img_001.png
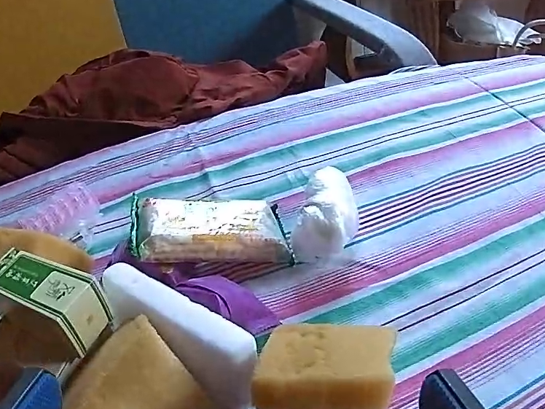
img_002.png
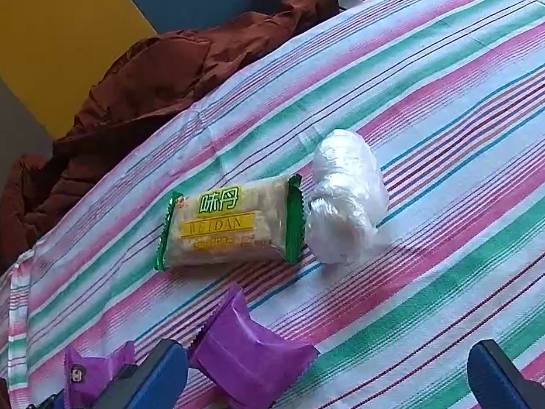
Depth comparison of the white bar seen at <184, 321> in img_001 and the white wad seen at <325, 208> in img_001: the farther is the white wad.
